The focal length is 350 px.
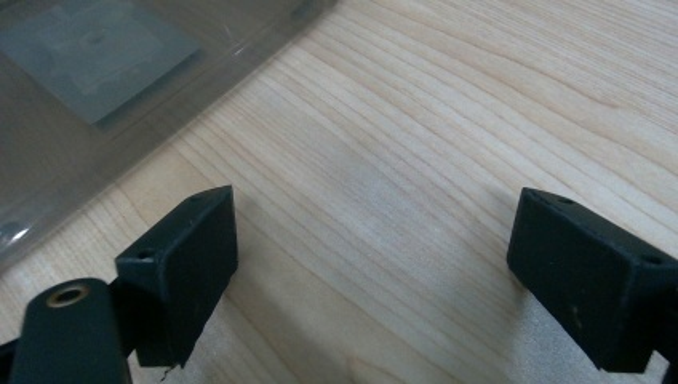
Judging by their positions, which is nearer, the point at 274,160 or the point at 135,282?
the point at 135,282

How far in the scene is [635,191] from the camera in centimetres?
11.1

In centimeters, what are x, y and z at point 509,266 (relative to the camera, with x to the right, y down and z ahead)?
(4.9, 2.1, 9.9)

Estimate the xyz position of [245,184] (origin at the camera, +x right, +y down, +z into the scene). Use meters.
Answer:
(-0.030, -0.002, 0.113)

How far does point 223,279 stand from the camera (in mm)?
84

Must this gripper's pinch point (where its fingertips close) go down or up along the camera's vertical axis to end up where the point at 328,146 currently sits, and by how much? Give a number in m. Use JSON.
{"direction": "up", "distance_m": 0.022}

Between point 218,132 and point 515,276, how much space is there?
4.17 inches

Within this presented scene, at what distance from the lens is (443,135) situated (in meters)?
0.122

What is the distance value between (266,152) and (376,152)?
37mm

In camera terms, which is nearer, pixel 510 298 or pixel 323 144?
pixel 510 298

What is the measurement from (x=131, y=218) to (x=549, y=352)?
0.409 feet

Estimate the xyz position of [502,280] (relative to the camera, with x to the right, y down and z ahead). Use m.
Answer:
(0.047, 0.025, 0.098)

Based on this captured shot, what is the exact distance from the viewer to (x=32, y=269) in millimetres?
100

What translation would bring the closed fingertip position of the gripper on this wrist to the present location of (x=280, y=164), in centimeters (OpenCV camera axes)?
(-2.8, -1.6, 0.4)

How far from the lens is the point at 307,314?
0.094 m

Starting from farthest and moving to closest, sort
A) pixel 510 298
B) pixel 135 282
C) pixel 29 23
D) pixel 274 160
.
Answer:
pixel 29 23 → pixel 274 160 → pixel 510 298 → pixel 135 282

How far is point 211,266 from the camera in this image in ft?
0.249

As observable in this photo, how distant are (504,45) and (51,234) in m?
0.176

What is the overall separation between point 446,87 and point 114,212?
0.123m

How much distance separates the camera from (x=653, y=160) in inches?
4.57

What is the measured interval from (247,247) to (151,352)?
4.2 centimetres

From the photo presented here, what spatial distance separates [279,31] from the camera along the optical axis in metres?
0.147

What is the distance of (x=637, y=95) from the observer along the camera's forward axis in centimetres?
13.0

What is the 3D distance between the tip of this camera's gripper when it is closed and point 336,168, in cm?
1.7

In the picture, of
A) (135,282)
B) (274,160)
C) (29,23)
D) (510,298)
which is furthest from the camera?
(29,23)

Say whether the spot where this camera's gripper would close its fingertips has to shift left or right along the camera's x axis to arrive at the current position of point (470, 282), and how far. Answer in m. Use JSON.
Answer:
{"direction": "right", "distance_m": 0.029}

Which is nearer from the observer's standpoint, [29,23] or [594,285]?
[594,285]
